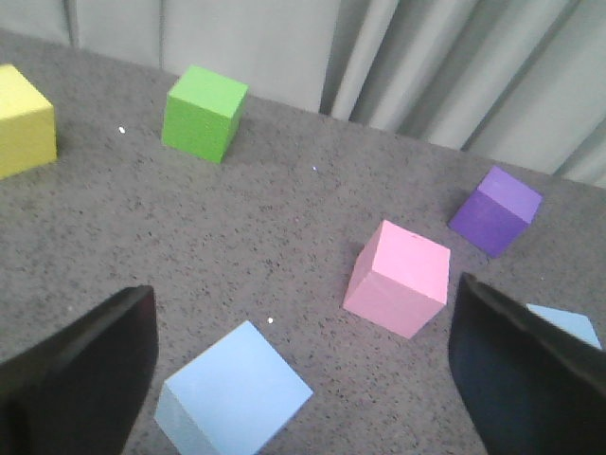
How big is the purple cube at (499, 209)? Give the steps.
Actual size ≈ 8.2 cm
Edges: (474, 244), (520, 182)
Size in the image = √((520 - 474)² + (244 - 182)²) = 77 px
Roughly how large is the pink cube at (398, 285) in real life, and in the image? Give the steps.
Actual size ≈ 8.1 cm
Edges: (381, 325), (421, 236)
Size in the image = √((421 - 381)² + (325 - 236)²) = 98 px
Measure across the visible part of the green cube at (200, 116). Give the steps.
Actual size ≈ 8.0 cm
Edges: (188, 150), (216, 74)
Size in the image = √((216 - 188)² + (150 - 74)²) = 81 px
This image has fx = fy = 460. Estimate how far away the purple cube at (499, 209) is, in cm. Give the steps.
Distance = focal length · actual size / size in the image = 460 · 8.2 / 77 = 49.0 cm
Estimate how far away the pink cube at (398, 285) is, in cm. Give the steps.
Distance = focal length · actual size / size in the image = 460 · 8.1 / 98 = 38.0 cm
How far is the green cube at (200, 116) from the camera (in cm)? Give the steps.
Distance = focal length · actual size / size in the image = 460 · 8.0 / 81 = 45.4 cm
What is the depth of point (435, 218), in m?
0.509
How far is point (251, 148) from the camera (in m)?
0.495
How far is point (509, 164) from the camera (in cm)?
64.1
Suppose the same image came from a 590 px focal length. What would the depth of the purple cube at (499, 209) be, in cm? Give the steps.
Distance = focal length · actual size / size in the image = 590 · 8.2 / 77 = 62.8 cm
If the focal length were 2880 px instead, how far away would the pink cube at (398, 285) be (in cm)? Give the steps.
Distance = focal length · actual size / size in the image = 2880 · 8.1 / 98 = 238.0 cm
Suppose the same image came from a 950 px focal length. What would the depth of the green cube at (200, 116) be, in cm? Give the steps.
Distance = focal length · actual size / size in the image = 950 · 8.0 / 81 = 93.8 cm
